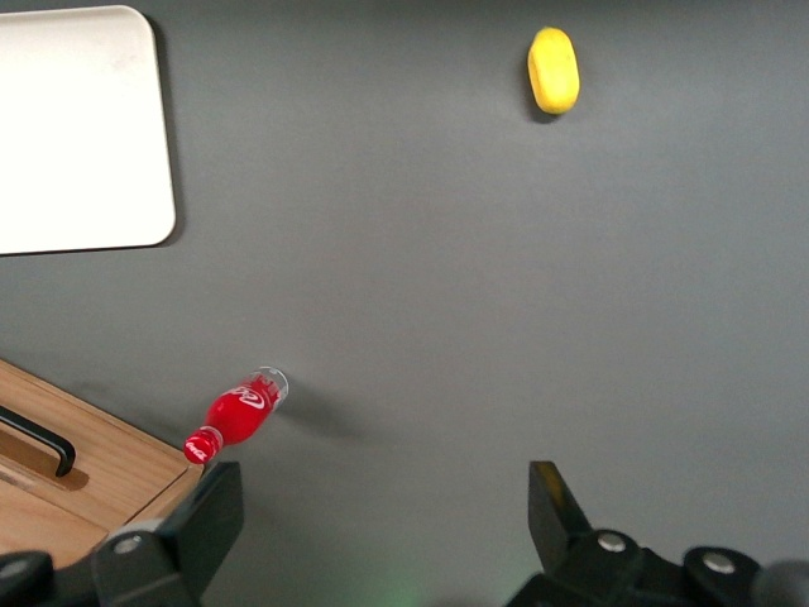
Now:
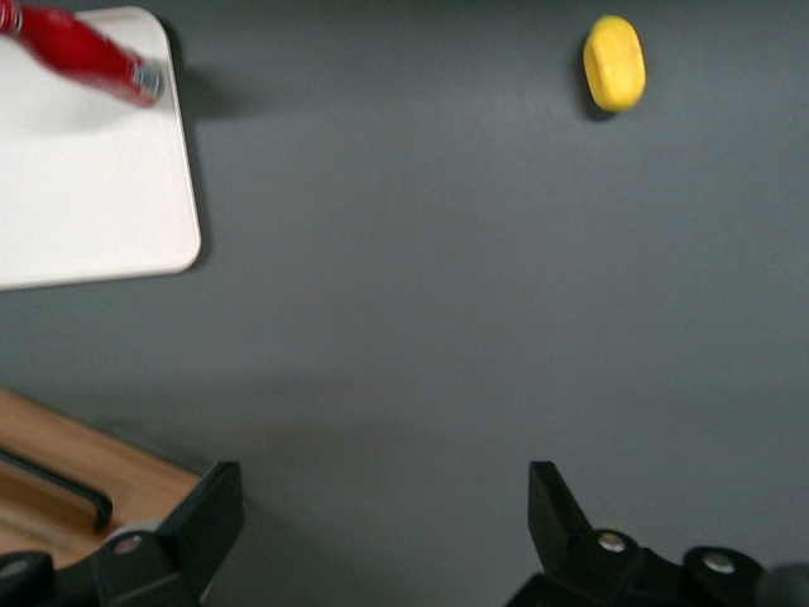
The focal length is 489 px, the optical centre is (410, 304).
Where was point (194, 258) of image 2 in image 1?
[168, 234]
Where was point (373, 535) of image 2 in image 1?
[324, 504]
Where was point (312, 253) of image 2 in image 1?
[277, 233]
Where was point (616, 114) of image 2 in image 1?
[557, 116]
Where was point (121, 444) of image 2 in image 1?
[91, 407]
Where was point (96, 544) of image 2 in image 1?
[57, 488]
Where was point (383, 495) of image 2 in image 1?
[335, 465]
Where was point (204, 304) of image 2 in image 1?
[175, 276]
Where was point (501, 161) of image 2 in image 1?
[452, 155]
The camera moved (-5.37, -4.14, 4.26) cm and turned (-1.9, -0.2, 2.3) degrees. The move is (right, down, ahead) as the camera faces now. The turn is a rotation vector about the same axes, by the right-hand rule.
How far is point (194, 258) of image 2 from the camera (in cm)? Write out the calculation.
Same point in image 1: (168, 234)
Lens distortion: small
Without the rotation = (168, 234) rotated by (1.9, 0.2, -2.3) degrees = (166, 227)
Shift in y = 227 - 258 = -31 px
Pixels from centre = 227 - 304 = -77 px
Depth = (focal length * move down - pixels from centre * move ahead) / shift = (489 * (-4.14) - (-77) * 4.26) / (-31) = (-2024.46 - (-328.02)) / (-31) = -1696.44 / (-31) = 54.7 cm
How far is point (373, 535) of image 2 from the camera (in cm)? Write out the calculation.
Same point in image 1: (324, 504)
Lens distortion: small
Without the rotation = (324, 504) rotated by (1.9, 0.2, -2.3) degrees = (335, 488)
Shift in y = 488 - 535 = -47 px
Pixels from centre = 488 - 304 = 184 px
Depth = (focal length * move down - pixels from centre * move ahead) / shift = (489 * (-4.14) - 184 * 4.26) / (-47) = (-2024.46 - 783.84) / (-47) = -2808.3 / (-47) = 59.8 cm
